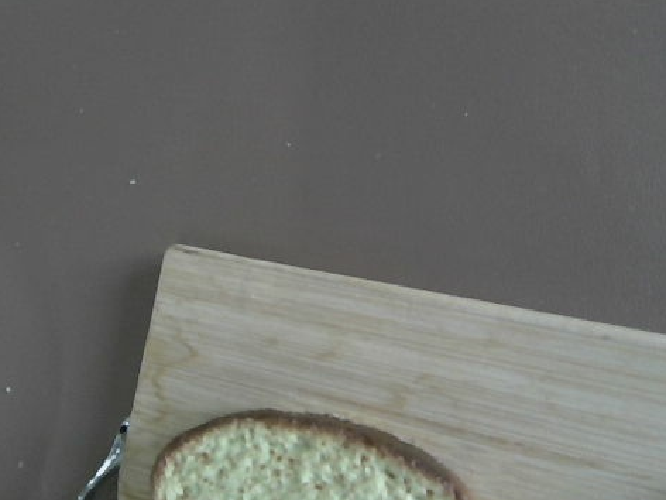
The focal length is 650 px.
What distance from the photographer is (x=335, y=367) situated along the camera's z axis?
0.209 metres

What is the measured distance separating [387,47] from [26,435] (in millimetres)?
202

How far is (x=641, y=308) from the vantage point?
0.660 ft

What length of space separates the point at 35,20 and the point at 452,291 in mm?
208

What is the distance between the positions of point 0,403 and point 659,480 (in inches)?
9.31

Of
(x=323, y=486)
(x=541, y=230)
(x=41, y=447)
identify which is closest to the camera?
(x=323, y=486)

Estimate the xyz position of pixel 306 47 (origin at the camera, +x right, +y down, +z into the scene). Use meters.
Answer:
(-0.010, -0.075, 0.241)

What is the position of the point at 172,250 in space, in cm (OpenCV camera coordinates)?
(-5.6, 0.0, 22.8)

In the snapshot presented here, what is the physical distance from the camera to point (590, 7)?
21.5 cm

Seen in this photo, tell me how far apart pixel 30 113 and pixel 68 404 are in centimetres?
12.0

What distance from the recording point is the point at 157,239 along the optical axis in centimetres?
24.9

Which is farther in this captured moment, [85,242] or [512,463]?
[85,242]

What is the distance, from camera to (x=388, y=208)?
0.741 feet

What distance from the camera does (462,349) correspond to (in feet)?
0.655

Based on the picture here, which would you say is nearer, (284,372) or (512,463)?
(512,463)

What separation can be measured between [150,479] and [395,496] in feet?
0.250

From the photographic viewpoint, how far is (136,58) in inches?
10.25

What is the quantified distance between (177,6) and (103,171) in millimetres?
72

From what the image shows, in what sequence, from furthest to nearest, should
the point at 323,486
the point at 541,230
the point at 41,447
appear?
1. the point at 41,447
2. the point at 541,230
3. the point at 323,486

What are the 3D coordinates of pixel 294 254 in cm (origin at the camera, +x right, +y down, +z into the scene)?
(-1.4, 0.2, 23.4)

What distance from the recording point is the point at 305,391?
0.211m

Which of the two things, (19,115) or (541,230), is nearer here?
(541,230)

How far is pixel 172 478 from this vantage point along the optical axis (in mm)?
199
